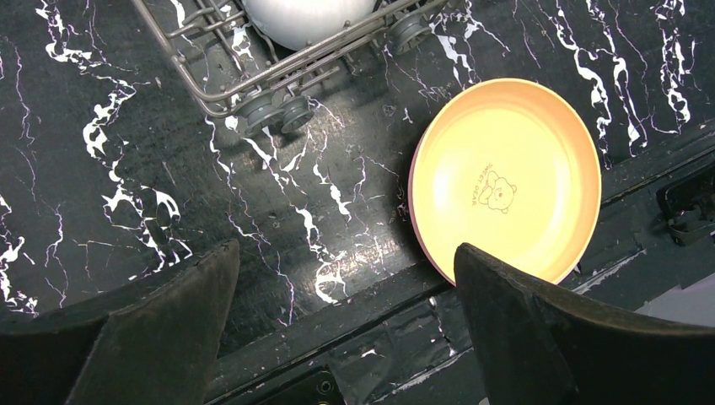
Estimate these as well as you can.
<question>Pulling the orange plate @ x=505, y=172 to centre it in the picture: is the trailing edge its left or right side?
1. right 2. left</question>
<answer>1</answer>
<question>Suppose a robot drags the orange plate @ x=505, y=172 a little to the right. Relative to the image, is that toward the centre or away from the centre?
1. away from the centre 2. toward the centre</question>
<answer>1</answer>
